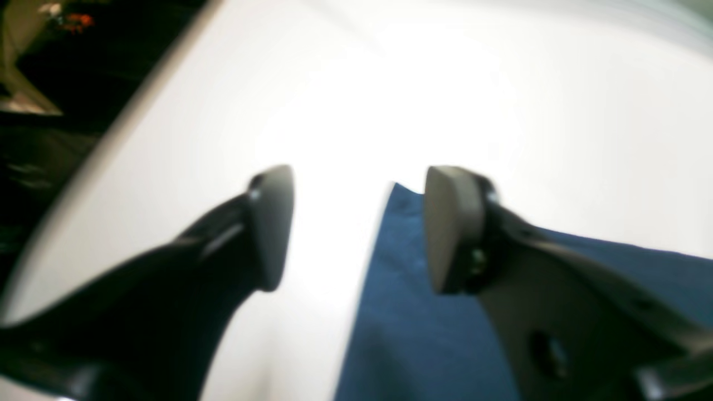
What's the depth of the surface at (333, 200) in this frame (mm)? 276 mm
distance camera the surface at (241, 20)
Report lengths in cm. 39.2 cm
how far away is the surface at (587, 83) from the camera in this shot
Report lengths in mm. 341 mm
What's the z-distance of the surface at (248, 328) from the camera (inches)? 8.9 in
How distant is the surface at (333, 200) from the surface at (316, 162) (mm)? 45 mm
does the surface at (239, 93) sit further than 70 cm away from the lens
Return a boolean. false
